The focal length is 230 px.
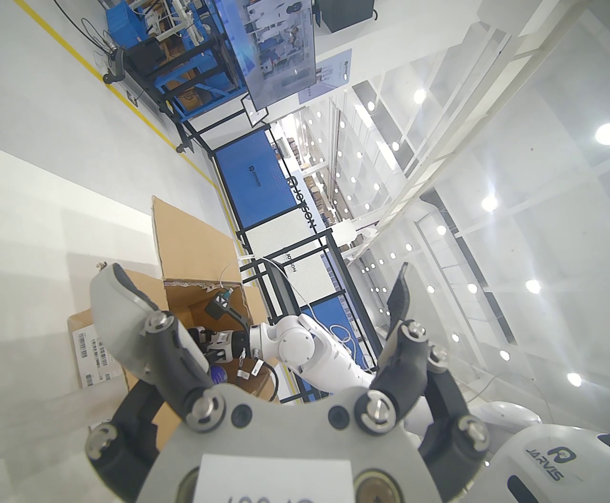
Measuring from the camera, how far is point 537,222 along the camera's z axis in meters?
3.790

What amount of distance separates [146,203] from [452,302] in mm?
6453

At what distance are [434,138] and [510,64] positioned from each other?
167.2 cm

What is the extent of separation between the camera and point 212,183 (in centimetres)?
338.4

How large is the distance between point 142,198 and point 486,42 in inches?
225.24

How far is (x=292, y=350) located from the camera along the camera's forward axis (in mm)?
442

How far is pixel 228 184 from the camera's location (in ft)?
12.074

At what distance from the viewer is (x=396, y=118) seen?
428.3 centimetres

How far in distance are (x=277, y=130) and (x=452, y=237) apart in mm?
4483

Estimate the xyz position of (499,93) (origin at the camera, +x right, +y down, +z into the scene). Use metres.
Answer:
(3.975, -3.095, 3.962)

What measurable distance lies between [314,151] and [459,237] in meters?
3.870

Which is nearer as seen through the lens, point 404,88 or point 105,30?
point 105,30

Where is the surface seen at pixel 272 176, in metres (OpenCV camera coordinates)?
(-0.292, -1.253, 3.575)

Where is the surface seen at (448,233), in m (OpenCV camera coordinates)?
(3.644, -0.523, 5.168)

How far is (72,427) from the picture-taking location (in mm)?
236

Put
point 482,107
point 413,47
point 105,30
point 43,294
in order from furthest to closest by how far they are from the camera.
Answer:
point 482,107
point 413,47
point 105,30
point 43,294

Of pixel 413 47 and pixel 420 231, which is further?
pixel 420 231

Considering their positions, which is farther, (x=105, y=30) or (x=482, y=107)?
(x=482, y=107)

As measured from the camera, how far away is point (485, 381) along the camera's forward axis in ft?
16.211

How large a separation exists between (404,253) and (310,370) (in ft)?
20.629

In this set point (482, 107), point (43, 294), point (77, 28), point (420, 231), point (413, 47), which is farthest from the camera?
point (420, 231)

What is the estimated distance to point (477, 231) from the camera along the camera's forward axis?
439.4 cm

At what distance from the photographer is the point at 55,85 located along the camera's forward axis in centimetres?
116.7
